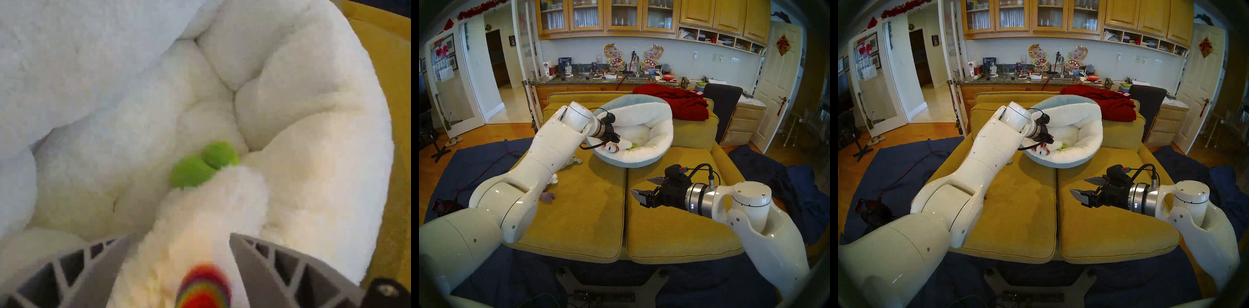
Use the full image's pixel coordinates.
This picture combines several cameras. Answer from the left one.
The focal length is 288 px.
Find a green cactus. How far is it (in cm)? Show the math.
Location: (205, 168)
Opposite edges: (169, 182), (233, 149)
Apparent span = sqrt((233 - 169)**2 + (182 - 149)**2) = 72 px
Actual span ~ 7.2 cm
Depth = focal length * actual span / apparent span = 288 * 7.2 / 72 = 28.8 cm
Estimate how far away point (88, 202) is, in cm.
28.8
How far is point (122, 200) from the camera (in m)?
0.302
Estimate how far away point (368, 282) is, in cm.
27.1
